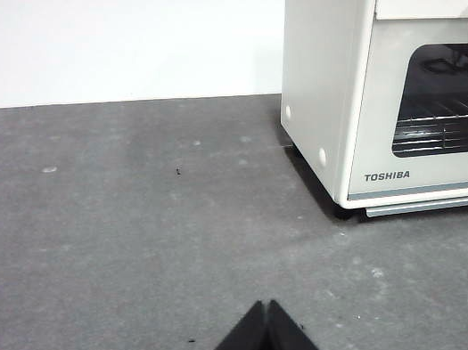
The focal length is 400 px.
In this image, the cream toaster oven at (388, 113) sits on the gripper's right.
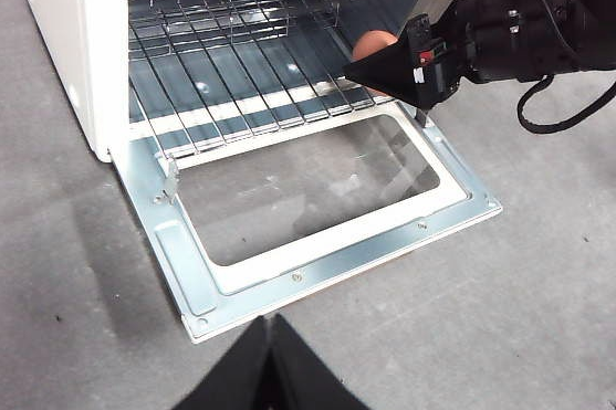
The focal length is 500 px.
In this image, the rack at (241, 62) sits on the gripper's left.
